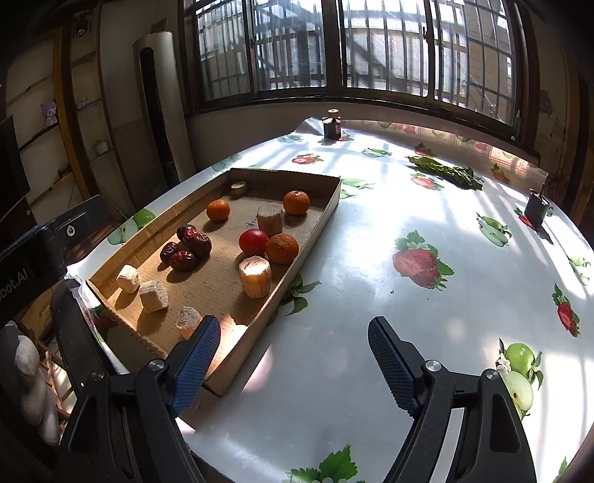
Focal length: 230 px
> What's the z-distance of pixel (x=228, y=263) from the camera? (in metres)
0.239 m.
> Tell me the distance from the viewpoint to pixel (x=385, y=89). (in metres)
1.060 m.
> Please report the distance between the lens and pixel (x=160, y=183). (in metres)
1.759 m.
